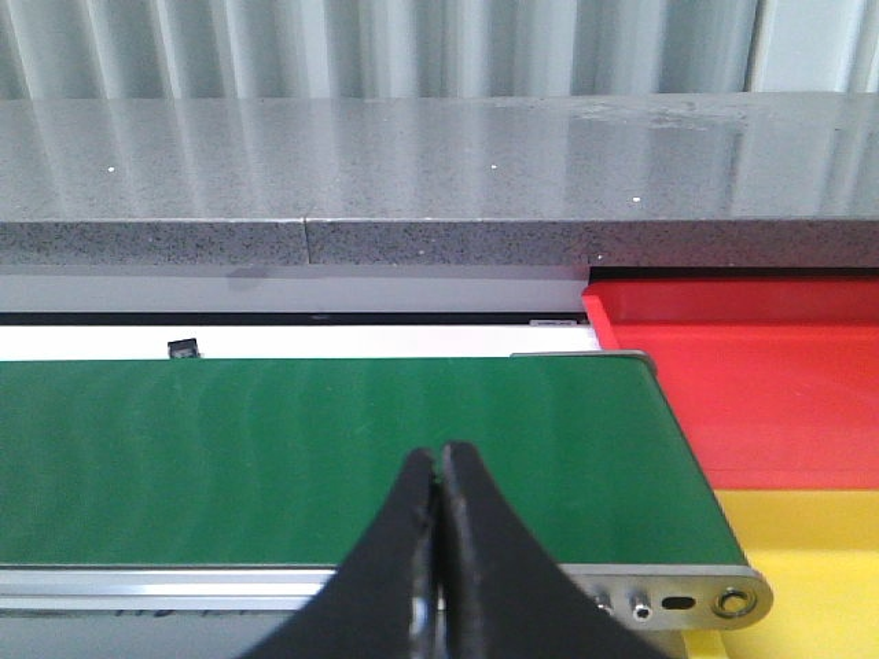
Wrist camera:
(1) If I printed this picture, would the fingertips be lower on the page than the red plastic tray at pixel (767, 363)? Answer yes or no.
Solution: Yes.
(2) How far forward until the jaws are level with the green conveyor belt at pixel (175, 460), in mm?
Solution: Approximately 163 millimetres.
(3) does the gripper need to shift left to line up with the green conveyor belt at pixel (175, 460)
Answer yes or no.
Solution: yes
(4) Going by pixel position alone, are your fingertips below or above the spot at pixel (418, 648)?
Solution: In the picture, the fingertips are above the spot at pixel (418, 648).
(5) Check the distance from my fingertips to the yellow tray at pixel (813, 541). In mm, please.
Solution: 293 millimetres, roughly.
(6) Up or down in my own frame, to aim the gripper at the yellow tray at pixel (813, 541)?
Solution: For pointing at the yellow tray at pixel (813, 541), the required vertical shift in the tool frame is down.
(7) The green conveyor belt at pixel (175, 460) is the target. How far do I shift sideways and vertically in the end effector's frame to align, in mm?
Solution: It's 120 millimetres to the left and 97 millimetres down in the gripper's frame.
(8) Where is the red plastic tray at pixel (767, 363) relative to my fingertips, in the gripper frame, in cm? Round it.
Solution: Measured from the fingertips in the gripper frame, the red plastic tray at pixel (767, 363) lies 23 centimetres to the right, 13 centimetres down and 35 centimetres forward.
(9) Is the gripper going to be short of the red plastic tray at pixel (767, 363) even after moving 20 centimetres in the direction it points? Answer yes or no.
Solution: yes
